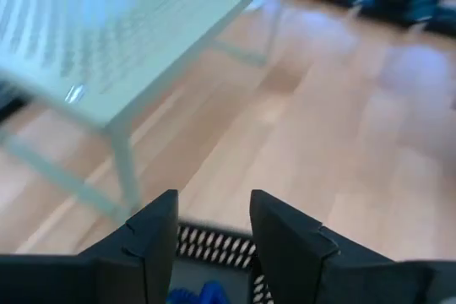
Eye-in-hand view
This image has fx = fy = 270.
Q1. In the picture from the camera on the wrist, what's the up/down difference between the small black slotted plastic basket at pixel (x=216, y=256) and the gripper's direction line, in centimetres?
A1. down by 10.4 centimetres

Q2. Along the tool's pointing axis, how far past the tip is the small black slotted plastic basket, in centimetres?
A2. 9.1 centimetres

Q3. Left/right offset of the small black slotted plastic basket with respect to the end effector, in centimetres?
A3. right by 1.3 centimetres

